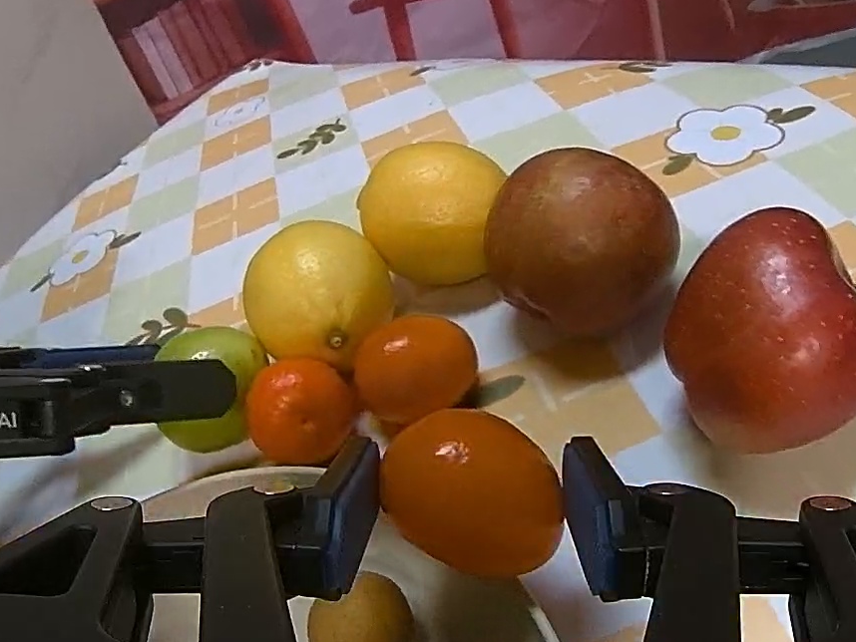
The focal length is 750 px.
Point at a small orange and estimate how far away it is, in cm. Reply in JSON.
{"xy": [464, 482], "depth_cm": 13.5}
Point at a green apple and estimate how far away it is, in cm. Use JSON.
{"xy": [236, 348], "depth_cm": 25.5}
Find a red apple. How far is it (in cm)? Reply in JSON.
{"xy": [774, 343], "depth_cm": 17.0}
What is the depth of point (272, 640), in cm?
6.3
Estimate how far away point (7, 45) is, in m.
0.997
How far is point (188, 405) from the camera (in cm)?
22.8
